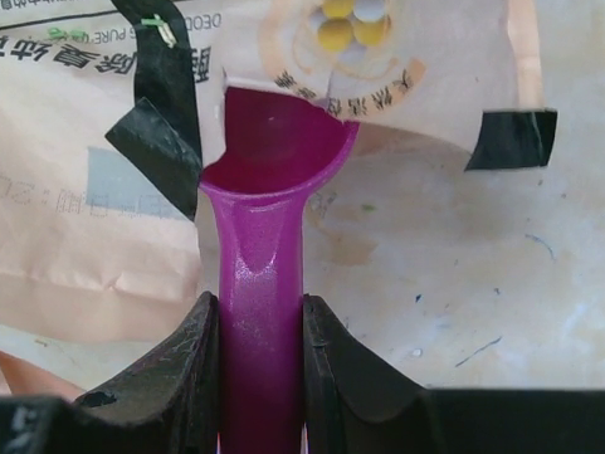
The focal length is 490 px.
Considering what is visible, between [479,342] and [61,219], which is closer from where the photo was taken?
[61,219]

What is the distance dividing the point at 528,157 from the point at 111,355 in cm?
18.7

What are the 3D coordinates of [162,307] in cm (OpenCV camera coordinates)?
(-4.2, 2.4, 14.7)

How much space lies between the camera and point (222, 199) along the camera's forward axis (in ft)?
0.425

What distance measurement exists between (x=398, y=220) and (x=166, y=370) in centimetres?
14.4

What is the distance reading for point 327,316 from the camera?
0.415 feet

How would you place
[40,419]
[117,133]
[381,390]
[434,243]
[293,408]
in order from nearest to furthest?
[40,419], [381,390], [293,408], [117,133], [434,243]

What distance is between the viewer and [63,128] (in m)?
0.150

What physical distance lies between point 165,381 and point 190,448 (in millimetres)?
14

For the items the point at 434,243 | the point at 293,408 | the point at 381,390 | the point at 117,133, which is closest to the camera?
the point at 381,390

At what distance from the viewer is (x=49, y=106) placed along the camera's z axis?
151 millimetres

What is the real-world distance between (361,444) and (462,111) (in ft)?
0.352

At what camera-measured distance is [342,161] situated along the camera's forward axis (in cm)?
13.7

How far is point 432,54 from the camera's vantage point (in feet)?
0.438

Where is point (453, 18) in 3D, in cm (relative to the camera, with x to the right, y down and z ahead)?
(4.0, -5.6, 13.4)

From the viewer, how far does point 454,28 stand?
134 mm

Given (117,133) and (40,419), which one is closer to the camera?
(40,419)

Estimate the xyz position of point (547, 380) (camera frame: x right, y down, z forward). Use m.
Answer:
(0.113, 0.071, 0.227)

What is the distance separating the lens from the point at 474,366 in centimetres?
22.5

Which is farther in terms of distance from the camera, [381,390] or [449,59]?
[449,59]

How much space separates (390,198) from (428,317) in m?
0.056

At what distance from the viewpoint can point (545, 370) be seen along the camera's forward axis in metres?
0.226

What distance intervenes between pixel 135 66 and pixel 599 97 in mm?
183
